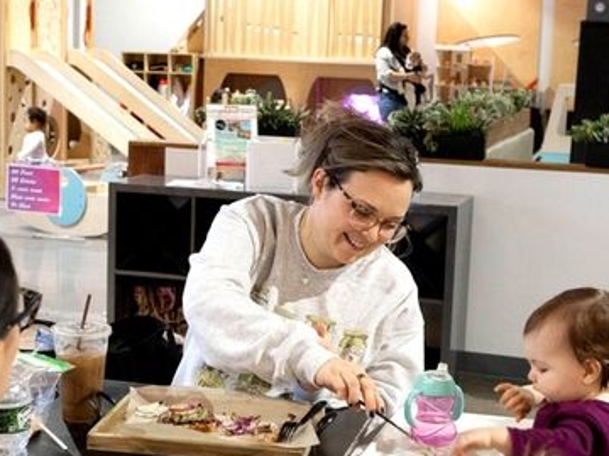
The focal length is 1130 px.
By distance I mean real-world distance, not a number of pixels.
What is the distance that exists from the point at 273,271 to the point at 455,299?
2.53 meters

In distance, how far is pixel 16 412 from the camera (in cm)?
170

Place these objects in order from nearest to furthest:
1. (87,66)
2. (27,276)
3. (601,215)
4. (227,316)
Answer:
(227,316) → (601,215) → (27,276) → (87,66)

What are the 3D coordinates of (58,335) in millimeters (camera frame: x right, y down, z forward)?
(-417, 182, 1905)

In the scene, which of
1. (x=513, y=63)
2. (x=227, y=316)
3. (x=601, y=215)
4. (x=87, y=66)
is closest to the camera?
(x=227, y=316)

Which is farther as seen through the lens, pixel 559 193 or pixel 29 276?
pixel 29 276

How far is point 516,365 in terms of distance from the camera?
197 inches

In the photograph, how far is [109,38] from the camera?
12.6 m

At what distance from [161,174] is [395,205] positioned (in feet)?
9.83

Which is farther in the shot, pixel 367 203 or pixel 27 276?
pixel 27 276

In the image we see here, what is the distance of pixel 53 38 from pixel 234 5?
2.91m

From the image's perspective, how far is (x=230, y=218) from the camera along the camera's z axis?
2.30m

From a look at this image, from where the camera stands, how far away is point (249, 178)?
4.57m

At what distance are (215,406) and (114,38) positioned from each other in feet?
36.5

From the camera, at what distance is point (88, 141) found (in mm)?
10538

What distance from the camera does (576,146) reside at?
17.5 feet

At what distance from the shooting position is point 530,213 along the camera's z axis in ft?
16.1

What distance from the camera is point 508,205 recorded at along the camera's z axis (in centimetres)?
493

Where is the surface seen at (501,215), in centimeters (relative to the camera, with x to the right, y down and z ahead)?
(85, -6, 494)

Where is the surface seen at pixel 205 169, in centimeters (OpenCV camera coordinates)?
(-43, -25, 484)

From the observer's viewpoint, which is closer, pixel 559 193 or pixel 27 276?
pixel 559 193

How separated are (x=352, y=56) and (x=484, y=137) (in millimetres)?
6297

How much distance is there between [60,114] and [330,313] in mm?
7657
